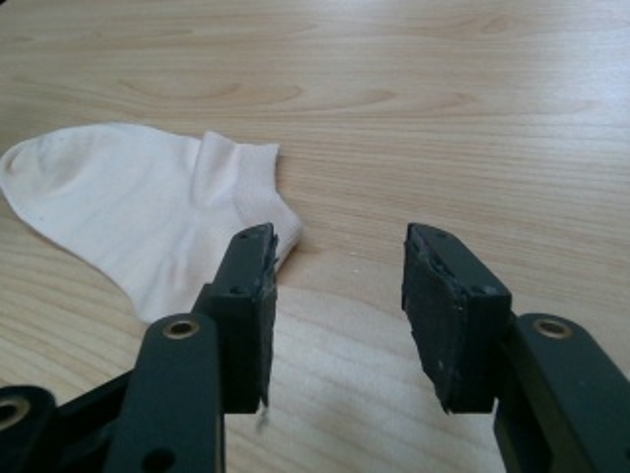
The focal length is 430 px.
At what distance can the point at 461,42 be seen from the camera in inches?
8.67

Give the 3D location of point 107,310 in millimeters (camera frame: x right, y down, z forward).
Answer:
(-85, 30, 173)

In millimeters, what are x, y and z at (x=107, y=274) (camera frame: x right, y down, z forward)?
(-91, 17, 185)

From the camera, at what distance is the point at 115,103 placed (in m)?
0.270

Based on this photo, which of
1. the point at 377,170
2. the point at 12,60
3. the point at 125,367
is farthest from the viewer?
the point at 12,60

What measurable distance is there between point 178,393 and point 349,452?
83 mm

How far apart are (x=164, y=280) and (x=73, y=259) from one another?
0.054m

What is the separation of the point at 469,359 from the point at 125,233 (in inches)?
6.66

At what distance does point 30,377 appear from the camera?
0.534ft

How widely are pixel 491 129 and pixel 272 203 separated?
0.321 ft

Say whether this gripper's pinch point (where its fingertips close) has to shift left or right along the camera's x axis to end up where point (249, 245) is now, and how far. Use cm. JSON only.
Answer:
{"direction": "left", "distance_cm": 2.1}

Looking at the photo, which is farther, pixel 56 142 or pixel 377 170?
pixel 56 142

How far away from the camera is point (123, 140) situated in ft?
0.789

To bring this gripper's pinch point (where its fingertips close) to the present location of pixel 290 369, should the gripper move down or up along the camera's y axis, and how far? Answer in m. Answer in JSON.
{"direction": "down", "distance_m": 0.037}

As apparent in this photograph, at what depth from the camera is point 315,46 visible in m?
0.251

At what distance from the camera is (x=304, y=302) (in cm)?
15.4

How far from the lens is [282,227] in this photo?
0.176m

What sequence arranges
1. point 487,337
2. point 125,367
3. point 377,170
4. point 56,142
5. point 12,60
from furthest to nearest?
point 12,60, point 56,142, point 377,170, point 125,367, point 487,337

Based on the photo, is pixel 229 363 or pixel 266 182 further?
pixel 266 182

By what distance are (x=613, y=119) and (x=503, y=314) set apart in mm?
141

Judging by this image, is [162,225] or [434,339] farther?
[162,225]

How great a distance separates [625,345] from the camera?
0.400 ft

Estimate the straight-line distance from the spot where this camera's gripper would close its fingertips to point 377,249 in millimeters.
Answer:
50

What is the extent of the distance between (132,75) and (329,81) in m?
0.146

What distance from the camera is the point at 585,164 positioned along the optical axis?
0.524 ft

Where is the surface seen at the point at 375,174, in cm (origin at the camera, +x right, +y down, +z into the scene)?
(2.5, -2.6, 18.2)

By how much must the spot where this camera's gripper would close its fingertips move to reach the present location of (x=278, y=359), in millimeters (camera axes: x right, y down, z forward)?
(-19, 35, 31)
